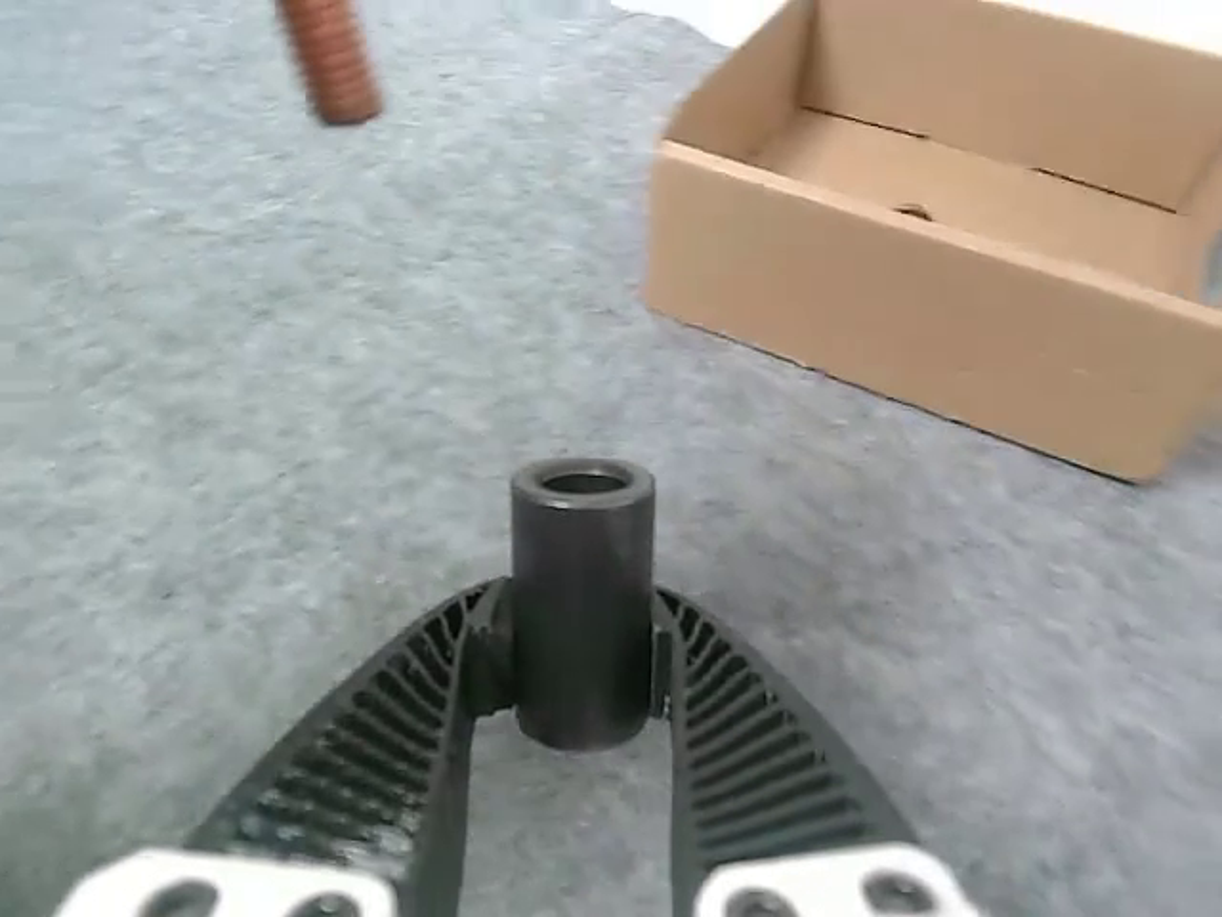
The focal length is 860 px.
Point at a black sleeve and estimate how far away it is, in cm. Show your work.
Location: (583, 602)
Edges: (580, 750), (583, 459)
Size in the image = √((583 - 580)² + (750 - 459)²) = 291 px
Real size ≈ 4.3 cm
Depth = focal length · real size / size in the image = 860 · 4.3 / 291 = 12.7 cm
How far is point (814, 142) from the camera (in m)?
0.414
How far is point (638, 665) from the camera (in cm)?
12.5
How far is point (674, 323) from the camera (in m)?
0.328
